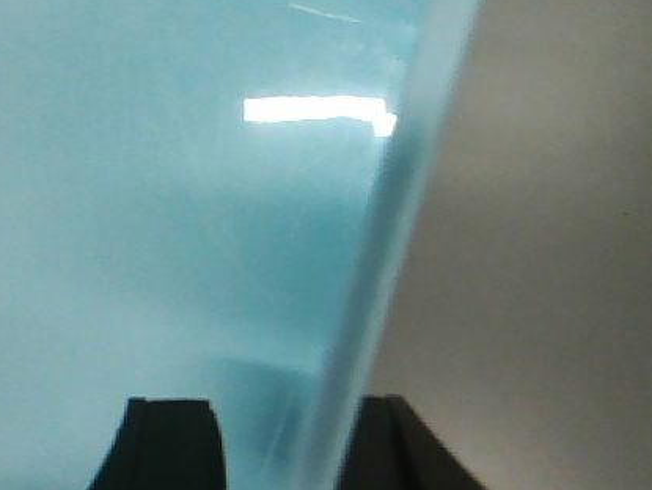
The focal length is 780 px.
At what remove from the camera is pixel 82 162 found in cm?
19.4

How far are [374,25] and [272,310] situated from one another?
78mm

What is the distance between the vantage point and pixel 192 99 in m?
0.195

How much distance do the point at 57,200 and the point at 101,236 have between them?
0.048ft

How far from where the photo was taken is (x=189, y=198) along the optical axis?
20.1 centimetres

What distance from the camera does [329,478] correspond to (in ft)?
0.299

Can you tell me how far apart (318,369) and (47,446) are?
0.074m

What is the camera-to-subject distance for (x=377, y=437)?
0.316 feet

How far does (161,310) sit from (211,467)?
117 millimetres

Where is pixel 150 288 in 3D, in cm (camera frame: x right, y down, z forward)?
(-4.7, 1.2, 20.3)

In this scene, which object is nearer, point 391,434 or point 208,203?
point 391,434

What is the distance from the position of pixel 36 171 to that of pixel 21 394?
0.059 metres

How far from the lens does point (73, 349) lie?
0.660ft

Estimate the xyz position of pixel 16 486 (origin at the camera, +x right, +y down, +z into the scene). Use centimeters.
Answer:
(-8.1, 6.3, 19.9)

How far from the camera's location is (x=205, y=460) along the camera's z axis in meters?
0.092

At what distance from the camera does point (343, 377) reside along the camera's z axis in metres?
0.218

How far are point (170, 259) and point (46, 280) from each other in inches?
1.30

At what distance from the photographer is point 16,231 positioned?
0.195 m

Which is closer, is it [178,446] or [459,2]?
[178,446]

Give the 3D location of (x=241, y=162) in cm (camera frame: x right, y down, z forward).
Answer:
(-2.2, -2.1, 20.0)

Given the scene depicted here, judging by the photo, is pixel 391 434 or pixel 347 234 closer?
pixel 391 434
